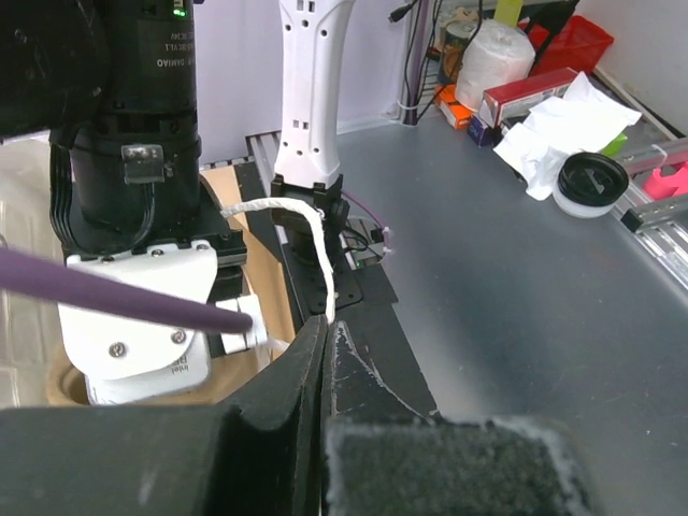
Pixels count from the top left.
Q: I'd like to know how much farther the spot at (359, 260) is than the spot at (196, 174) from where the camera is.
A: Depth difference is 36.7 centimeters.
Q: Tell me how far into the scene the spot at (488, 271) sits, measured from the camera.
A: It's 58.1 centimeters away.
Q: I'm checking: the spot at (233, 26) further than 90 centimeters from the camera? True or false?
A: false
Q: Between the spot at (184, 320) and the spot at (134, 238), what's closest to the camera?
A: The spot at (184, 320) is closer to the camera.
